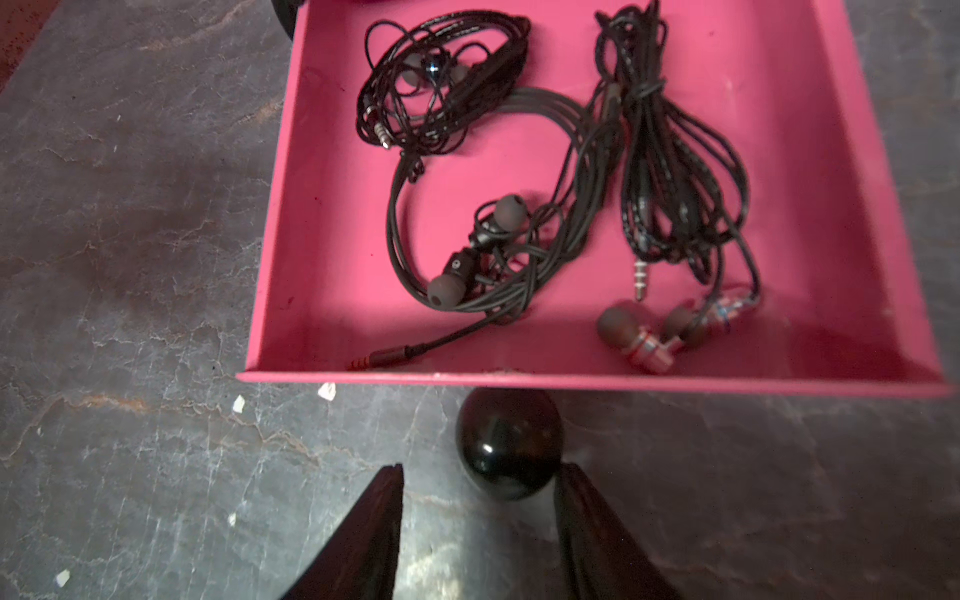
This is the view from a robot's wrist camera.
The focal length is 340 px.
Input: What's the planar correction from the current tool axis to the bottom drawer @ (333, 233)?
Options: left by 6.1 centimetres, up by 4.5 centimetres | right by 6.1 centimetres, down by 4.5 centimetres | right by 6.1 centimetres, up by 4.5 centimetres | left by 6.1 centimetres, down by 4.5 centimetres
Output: left by 6.1 centimetres, up by 4.5 centimetres
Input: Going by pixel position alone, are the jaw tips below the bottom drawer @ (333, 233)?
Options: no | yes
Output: yes
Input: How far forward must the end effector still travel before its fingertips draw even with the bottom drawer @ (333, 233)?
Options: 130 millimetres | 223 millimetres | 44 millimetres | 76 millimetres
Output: 76 millimetres
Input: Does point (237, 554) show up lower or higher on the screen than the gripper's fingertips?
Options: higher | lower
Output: lower
